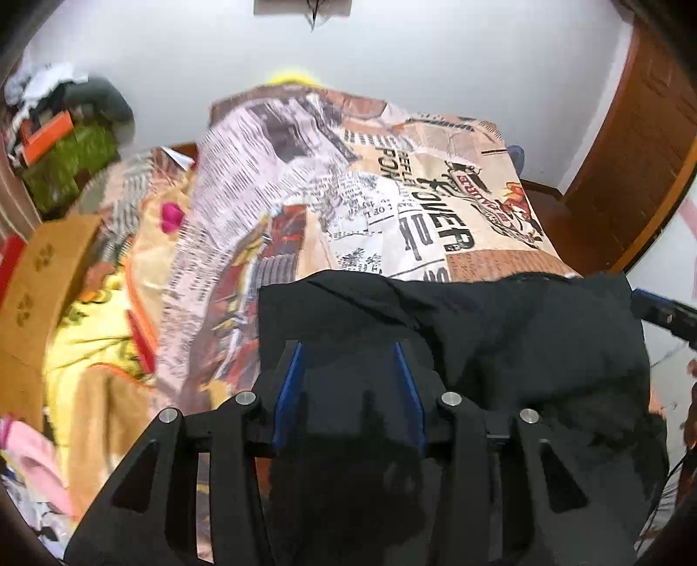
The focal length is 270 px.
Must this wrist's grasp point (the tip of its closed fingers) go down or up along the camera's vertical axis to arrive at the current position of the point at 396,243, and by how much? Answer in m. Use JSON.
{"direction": "up", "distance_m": 0.076}

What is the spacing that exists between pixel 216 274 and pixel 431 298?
256 mm

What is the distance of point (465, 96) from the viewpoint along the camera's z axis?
107.5 centimetres

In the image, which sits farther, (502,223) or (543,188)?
(543,188)

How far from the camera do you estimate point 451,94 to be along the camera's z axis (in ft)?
3.507

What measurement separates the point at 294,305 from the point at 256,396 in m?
0.175

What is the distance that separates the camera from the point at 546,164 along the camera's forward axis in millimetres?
1450

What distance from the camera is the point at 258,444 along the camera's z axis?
0.208 feet

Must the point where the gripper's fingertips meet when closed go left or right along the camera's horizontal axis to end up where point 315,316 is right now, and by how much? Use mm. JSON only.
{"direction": "left", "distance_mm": 31}

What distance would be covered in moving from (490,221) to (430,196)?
0.136m

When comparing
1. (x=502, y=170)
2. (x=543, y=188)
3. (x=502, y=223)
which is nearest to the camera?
(x=502, y=223)

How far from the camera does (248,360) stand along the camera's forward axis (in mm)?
262

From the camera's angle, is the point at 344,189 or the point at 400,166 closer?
the point at 344,189

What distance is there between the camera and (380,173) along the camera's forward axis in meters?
0.443

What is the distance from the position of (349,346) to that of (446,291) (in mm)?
99

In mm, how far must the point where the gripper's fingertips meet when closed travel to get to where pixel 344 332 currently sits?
106

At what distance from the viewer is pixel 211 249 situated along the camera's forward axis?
334 millimetres

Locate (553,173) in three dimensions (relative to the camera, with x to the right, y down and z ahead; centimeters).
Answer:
(160.8, -84.3, 152.4)

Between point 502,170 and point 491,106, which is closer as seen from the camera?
point 502,170

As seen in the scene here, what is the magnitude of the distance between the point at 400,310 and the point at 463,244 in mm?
112

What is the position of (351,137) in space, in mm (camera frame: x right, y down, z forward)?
(4, -280, 472)

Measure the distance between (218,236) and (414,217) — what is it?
0.869 ft

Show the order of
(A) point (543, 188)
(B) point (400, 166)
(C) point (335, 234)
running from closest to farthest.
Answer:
(C) point (335, 234), (B) point (400, 166), (A) point (543, 188)

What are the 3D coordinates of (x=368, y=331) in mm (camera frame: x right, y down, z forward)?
(17, 45, 233)

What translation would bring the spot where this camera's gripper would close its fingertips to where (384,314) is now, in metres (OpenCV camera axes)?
(0.031, -0.005, 0.104)

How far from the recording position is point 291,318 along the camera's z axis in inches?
9.77

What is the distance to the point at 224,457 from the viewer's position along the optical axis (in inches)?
2.03
